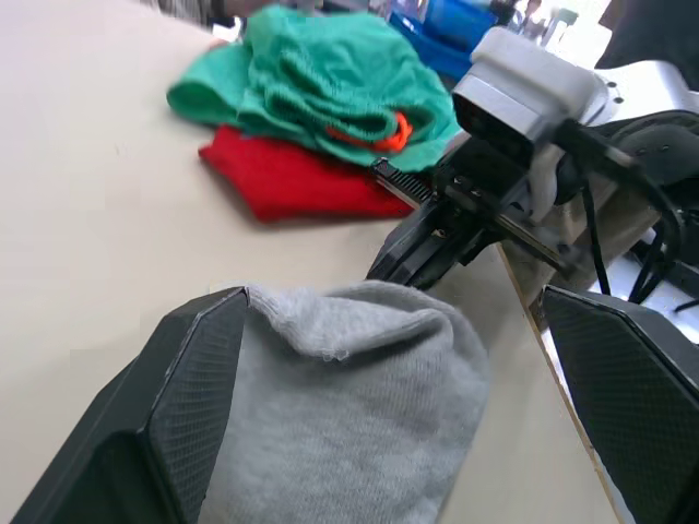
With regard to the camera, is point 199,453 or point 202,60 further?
point 202,60

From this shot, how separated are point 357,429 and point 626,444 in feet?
0.22

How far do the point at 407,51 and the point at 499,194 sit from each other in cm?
27.9

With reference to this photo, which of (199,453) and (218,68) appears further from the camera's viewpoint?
(218,68)

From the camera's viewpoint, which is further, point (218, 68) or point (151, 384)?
point (218, 68)

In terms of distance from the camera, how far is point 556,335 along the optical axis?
96 mm

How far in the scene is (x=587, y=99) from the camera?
15.5 centimetres

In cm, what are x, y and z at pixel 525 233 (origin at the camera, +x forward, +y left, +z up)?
(20.2, -8.5, 1.2)

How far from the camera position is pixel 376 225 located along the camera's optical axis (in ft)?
0.90

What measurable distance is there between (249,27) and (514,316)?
0.33 metres

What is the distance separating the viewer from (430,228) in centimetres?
21.5

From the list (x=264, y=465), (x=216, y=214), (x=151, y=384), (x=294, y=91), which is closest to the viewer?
(x=151, y=384)

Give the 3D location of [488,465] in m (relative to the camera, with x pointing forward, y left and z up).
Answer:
(0.164, -0.055, -0.080)

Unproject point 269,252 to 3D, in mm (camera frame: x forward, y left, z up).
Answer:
(222, 39, 4)

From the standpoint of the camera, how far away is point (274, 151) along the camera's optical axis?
282 mm

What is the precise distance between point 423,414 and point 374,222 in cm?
16.4

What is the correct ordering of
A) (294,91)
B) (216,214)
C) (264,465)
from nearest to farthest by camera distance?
(264,465) → (216,214) → (294,91)

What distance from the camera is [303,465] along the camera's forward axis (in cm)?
11.3

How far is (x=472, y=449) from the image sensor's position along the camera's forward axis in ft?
0.55

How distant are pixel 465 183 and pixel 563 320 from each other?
12.1 centimetres

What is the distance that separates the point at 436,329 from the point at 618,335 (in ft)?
0.22

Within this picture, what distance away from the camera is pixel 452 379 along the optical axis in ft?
0.48

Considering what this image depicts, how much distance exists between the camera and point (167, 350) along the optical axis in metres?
0.07
